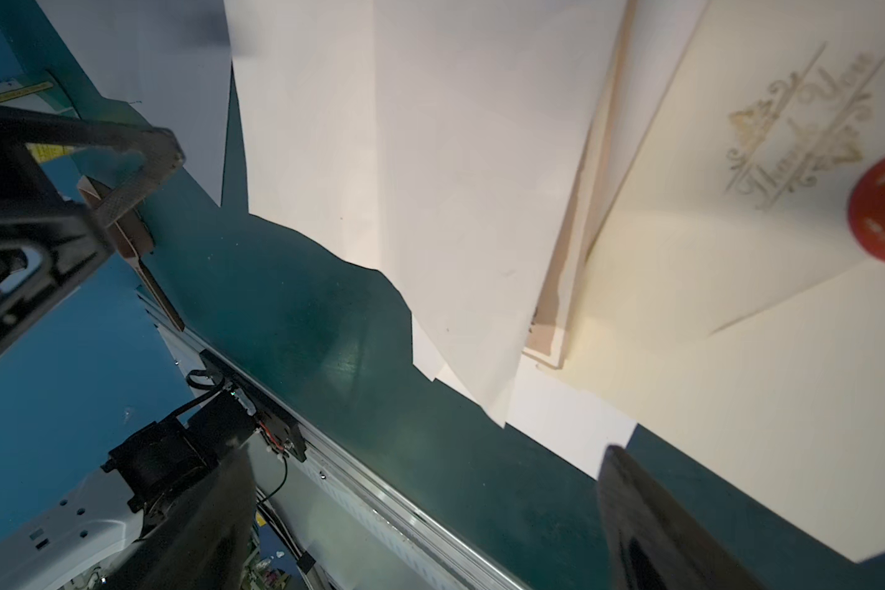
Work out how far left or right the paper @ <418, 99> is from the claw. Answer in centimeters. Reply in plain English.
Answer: Something like 0.1 cm to the left.
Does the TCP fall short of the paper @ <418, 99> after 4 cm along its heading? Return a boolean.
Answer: true
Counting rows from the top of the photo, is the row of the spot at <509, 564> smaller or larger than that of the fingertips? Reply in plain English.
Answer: The row number is larger for the spot at <509, 564>.
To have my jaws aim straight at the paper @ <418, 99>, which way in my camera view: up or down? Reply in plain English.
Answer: Direction: up.
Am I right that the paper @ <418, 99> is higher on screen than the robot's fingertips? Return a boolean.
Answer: True.
